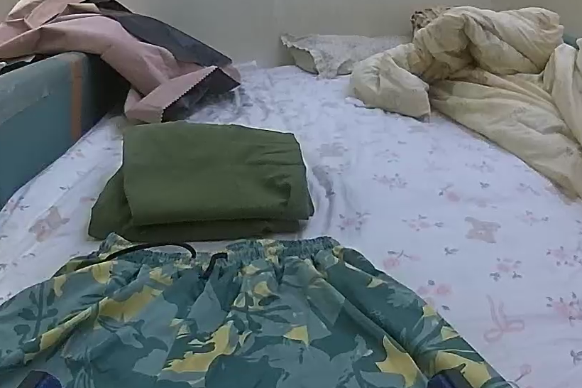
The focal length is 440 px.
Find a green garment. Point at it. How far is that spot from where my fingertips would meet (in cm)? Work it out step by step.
Where the fingertips would meet: at (252, 374), depth ≈ 12.9 cm
Green garment: at (185, 182), depth ≈ 56.6 cm
Ahead = object depth − fingertip depth = 56.6 − 12.9 = 43.7 cm
Right of the fingertips ≈ -8.4 cm
Down from the fingertips ≈ -12.8 cm
Distance = √(ahead² + right² + down²) = √(43.7² + (-8.4)² + (-12.8)²) = 46.3 cm
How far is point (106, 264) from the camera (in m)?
0.47
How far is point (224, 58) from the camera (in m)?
1.25
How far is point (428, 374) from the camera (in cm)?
34.2
